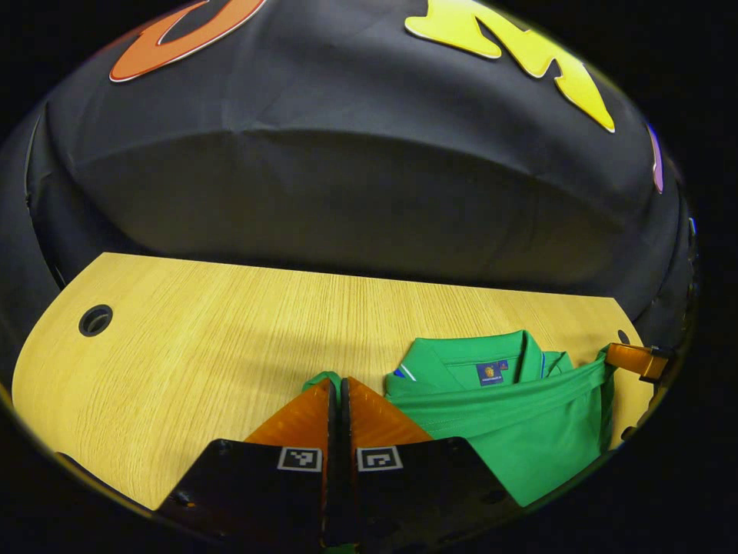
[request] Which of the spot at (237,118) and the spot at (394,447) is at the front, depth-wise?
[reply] The spot at (394,447)
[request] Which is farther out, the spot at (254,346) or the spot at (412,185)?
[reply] The spot at (412,185)
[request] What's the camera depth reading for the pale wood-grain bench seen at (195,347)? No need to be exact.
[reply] Around 162 mm
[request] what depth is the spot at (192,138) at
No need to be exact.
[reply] Around 158 mm
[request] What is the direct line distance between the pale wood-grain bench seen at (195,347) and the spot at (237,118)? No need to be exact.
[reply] Around 239 mm
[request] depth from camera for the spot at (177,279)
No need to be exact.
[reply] Around 209 mm
